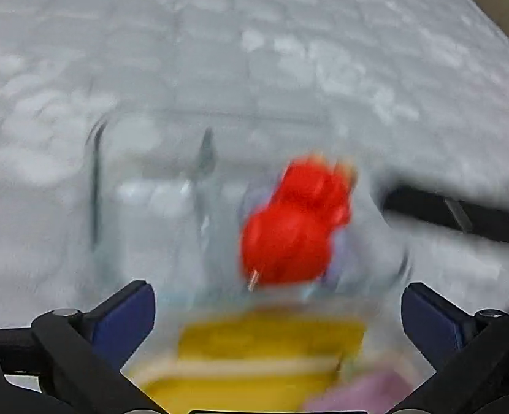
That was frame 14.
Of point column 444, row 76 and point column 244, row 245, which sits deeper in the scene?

point column 444, row 76

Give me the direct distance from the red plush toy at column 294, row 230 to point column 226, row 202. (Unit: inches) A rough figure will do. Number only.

4

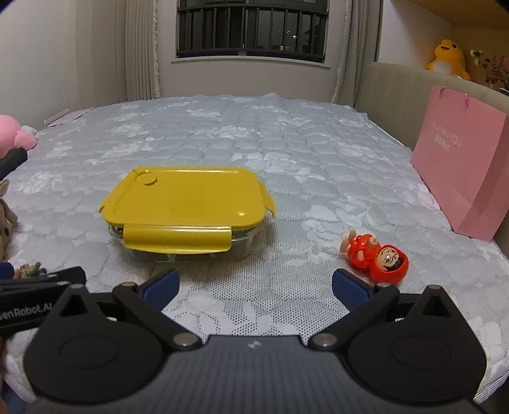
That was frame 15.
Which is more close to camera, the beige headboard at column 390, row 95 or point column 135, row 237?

point column 135, row 237

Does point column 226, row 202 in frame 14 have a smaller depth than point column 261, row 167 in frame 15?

yes

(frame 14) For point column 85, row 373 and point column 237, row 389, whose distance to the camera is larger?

point column 237, row 389

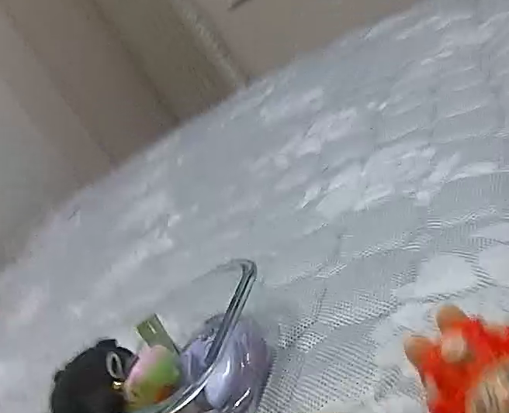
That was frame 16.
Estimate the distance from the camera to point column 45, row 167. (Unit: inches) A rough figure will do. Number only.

77

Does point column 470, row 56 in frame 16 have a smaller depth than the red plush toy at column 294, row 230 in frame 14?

no

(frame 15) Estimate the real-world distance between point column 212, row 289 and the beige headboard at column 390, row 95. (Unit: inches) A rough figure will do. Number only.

45

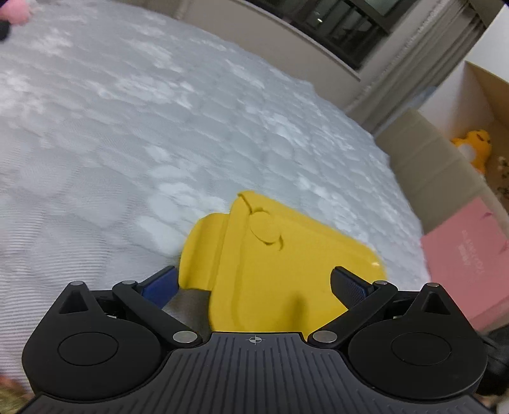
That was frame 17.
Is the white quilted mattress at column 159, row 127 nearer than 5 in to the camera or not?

no

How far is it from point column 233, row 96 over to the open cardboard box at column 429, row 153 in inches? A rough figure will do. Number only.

37

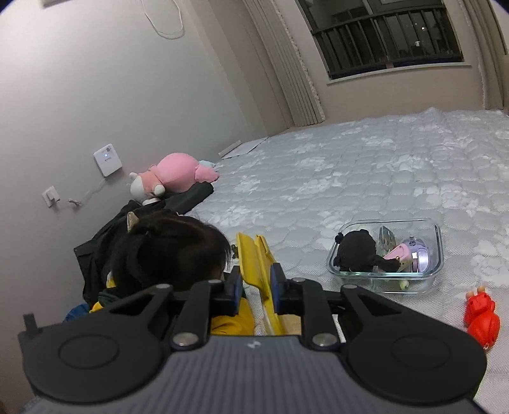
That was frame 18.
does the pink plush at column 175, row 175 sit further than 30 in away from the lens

yes

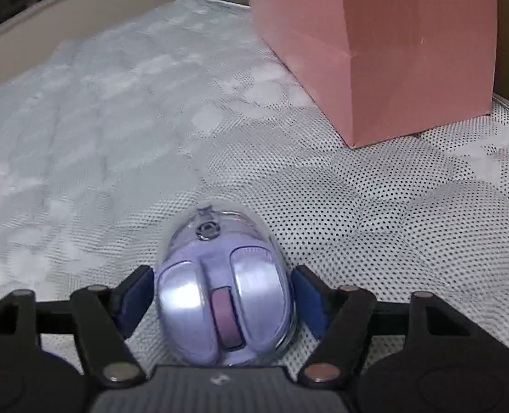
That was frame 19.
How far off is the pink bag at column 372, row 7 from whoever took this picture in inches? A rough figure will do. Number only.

6

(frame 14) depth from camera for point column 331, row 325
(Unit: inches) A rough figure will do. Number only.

11

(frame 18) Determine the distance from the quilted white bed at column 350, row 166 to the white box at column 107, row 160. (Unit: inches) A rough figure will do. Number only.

49

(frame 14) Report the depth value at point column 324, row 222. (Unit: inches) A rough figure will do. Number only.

10

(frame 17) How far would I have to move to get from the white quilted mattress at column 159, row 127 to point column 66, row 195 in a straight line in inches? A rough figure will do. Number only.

7

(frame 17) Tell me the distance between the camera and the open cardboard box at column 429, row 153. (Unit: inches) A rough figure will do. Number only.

34

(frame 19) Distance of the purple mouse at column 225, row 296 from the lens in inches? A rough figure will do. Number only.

4

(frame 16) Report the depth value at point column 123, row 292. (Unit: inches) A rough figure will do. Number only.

27

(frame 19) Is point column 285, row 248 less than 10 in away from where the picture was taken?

yes

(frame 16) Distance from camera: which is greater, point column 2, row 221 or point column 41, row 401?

point column 2, row 221

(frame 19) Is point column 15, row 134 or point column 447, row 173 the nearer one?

point column 447, row 173

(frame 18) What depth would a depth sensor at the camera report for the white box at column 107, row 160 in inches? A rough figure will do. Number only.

45

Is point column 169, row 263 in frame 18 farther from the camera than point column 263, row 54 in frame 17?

no

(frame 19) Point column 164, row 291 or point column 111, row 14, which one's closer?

point column 164, row 291

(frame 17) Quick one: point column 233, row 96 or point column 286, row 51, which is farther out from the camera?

point column 286, row 51

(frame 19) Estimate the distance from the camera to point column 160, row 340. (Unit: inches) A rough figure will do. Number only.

6

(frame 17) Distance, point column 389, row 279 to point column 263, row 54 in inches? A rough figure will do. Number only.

75

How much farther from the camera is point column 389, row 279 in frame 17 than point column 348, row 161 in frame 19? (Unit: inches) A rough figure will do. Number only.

7

